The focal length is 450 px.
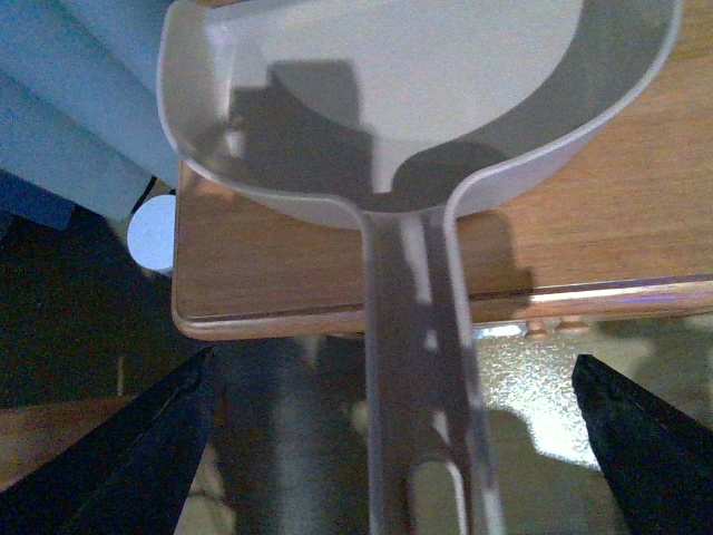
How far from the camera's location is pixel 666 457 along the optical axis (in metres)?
0.076

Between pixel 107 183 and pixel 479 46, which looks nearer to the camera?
pixel 479 46

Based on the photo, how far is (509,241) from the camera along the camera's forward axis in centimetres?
20.4

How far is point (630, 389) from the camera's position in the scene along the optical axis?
0.087 meters

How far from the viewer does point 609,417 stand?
0.293 ft

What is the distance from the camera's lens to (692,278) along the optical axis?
0.184 m

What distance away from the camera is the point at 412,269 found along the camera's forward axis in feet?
0.474

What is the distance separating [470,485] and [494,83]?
0.191 meters

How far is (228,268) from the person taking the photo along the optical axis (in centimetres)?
23.1

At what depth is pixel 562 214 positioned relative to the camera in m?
0.201

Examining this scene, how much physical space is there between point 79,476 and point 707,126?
0.838 ft

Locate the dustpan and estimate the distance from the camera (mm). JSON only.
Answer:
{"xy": [390, 90], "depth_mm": 232}

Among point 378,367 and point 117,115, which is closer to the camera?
point 378,367

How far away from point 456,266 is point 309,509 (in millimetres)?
682

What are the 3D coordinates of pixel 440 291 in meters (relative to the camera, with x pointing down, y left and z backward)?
(0.005, -0.026, -0.138)

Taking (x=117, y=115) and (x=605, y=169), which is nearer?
(x=605, y=169)

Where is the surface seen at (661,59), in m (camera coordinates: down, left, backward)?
(-0.071, -0.102, -0.147)

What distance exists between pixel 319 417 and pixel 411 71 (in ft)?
1.972
